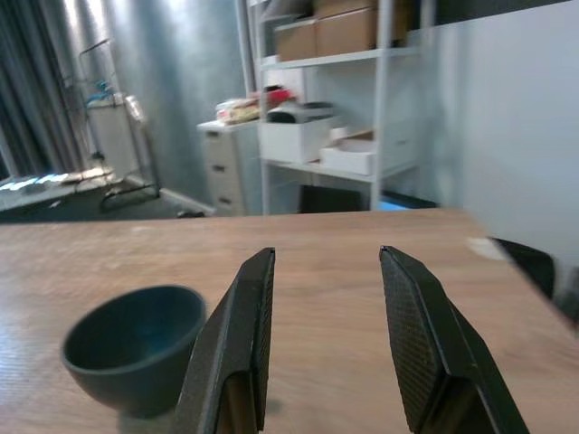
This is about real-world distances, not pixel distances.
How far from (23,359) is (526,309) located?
441 mm

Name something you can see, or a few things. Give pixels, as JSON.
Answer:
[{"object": "cup", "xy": [137, 347]}]

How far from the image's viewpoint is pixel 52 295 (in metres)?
0.423

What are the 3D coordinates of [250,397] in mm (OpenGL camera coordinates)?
(-7, -33, -65)

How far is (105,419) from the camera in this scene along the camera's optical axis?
25.0 cm

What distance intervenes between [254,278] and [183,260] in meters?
0.414

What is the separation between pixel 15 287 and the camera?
0.450 meters

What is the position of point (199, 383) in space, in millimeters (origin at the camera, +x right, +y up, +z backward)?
(-16, -30, -64)

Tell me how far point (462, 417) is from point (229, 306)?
0.047 m

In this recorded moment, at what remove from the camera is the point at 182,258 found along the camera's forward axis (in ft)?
1.584

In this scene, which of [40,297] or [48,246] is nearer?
[40,297]

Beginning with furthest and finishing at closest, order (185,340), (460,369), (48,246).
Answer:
(48,246) > (185,340) > (460,369)

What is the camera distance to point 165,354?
23.6 cm

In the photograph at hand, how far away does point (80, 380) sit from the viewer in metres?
0.227

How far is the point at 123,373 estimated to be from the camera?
0.223 m

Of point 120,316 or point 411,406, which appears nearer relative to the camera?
point 411,406

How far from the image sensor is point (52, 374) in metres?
0.295

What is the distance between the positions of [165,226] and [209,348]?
56.8 cm
